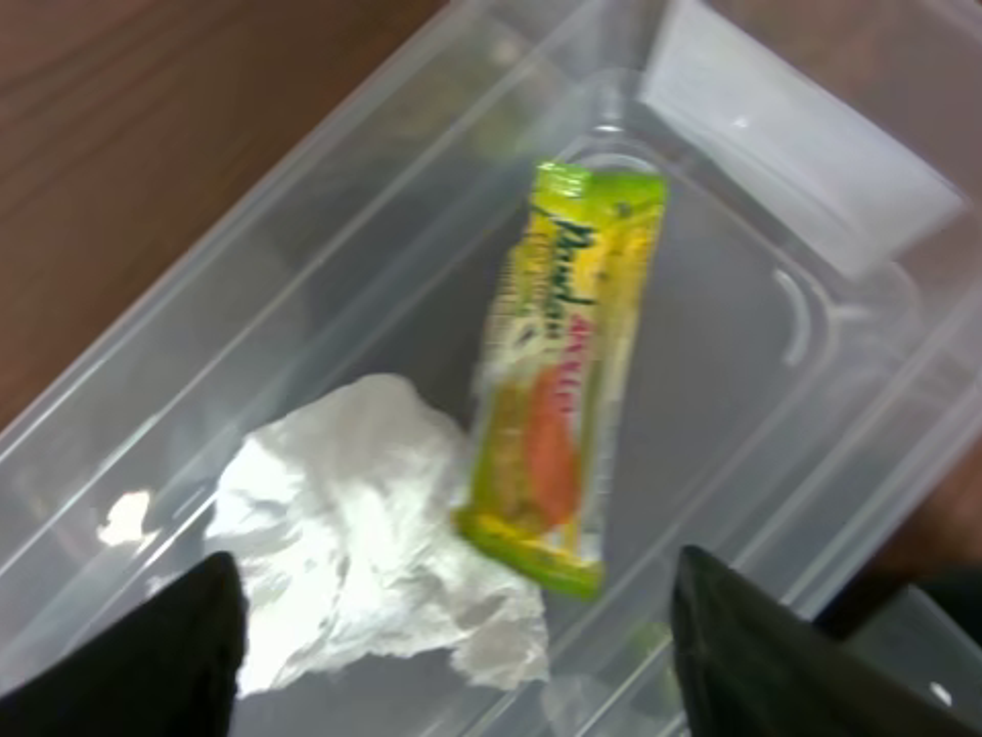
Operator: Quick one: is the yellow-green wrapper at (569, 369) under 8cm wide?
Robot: yes
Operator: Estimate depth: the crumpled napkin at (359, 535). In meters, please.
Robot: 0.186m
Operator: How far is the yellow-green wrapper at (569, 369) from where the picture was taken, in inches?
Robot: 7.8in
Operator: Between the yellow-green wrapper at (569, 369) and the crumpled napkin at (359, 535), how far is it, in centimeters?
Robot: 7.8cm
